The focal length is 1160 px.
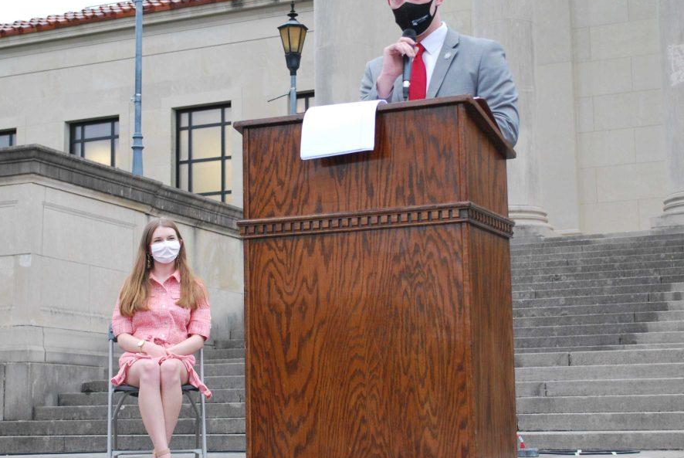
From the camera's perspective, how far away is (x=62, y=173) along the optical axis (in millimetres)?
12828

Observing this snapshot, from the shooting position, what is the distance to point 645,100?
21434 mm

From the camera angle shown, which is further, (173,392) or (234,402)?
(234,402)

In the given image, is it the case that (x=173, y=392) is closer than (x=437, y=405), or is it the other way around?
(x=437, y=405)

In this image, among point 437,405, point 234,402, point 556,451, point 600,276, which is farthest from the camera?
point 600,276

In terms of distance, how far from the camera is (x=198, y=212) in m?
16.2

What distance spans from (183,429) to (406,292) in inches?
303

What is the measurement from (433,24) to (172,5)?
80.9 ft

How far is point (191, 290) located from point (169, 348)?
410 millimetres

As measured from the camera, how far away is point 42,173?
1249 centimetres

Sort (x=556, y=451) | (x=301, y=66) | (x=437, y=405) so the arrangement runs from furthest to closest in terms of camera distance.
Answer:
(x=301, y=66)
(x=556, y=451)
(x=437, y=405)

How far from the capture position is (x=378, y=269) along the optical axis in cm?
405

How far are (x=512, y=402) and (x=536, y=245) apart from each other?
41.5 feet

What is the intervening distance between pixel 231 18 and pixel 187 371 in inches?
864

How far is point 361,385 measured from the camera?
3987mm

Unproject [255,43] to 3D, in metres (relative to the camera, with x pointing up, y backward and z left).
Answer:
(4.49, -28.00, 2.08)

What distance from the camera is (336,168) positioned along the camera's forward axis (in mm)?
4173

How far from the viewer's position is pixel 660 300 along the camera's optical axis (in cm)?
1347

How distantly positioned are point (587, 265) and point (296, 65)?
5.63 metres

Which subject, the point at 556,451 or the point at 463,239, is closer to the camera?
the point at 463,239

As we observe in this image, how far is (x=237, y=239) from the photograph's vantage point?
57.2ft

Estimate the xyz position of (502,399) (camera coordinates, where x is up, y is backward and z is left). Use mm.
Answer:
(-624, -4270, -588)

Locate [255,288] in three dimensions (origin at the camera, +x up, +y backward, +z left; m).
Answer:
(-0.22, -4.21, 0.31)
